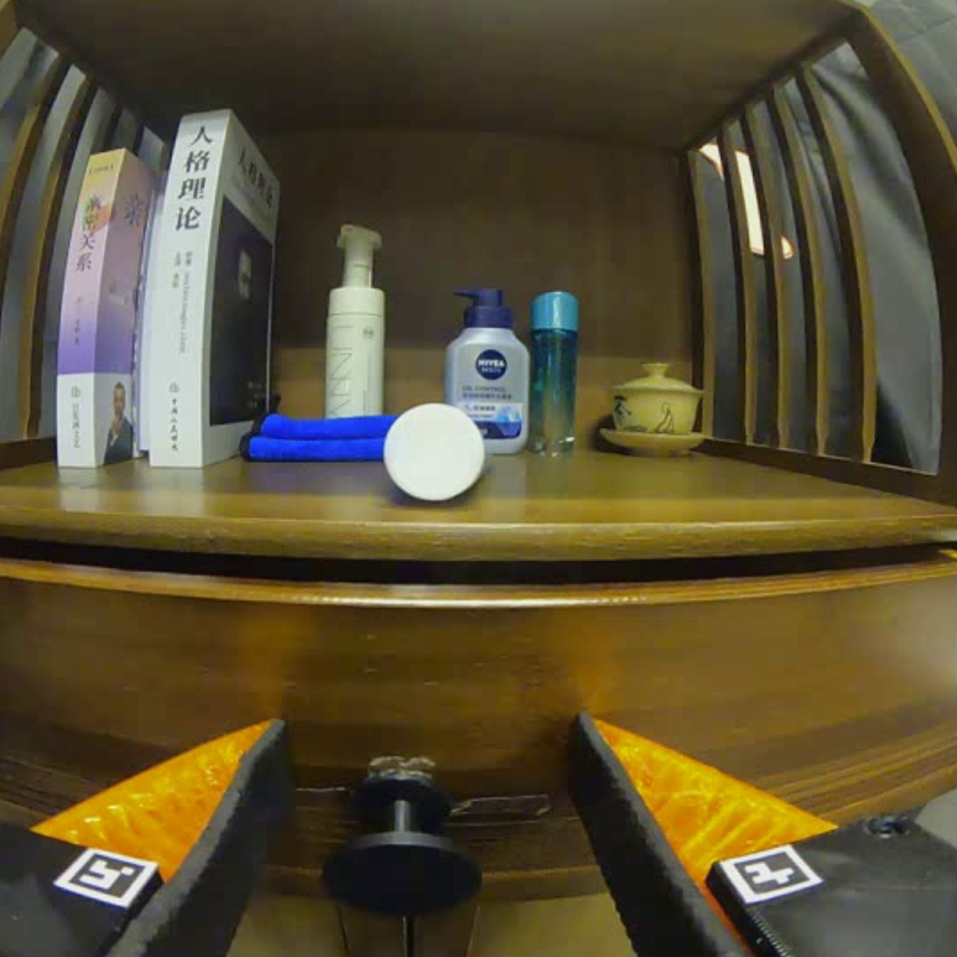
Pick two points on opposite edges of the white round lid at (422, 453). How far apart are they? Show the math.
Physical size ≈ 3.7 cm
Edge pixels: (384, 453), (486, 453)
Apparent size = 486 - 384 = 102 px
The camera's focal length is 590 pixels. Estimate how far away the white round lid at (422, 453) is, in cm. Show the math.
Distance = focal length * physical size / apparent size = 590 * 3.7 / 102 = 21.4 cm
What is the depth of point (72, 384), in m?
0.292
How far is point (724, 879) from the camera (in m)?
0.063
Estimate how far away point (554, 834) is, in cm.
14.8
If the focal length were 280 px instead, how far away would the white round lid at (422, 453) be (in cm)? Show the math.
Distance = focal length * physical size / apparent size = 280 * 3.7 / 102 = 10.2 cm
